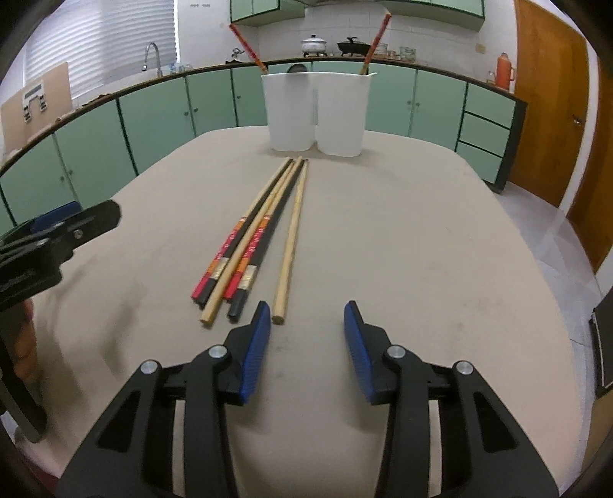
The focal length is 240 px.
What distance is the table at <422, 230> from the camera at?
189 mm
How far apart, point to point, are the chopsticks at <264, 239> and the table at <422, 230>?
133 mm
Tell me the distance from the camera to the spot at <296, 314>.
134 mm
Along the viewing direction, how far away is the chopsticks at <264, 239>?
177 mm
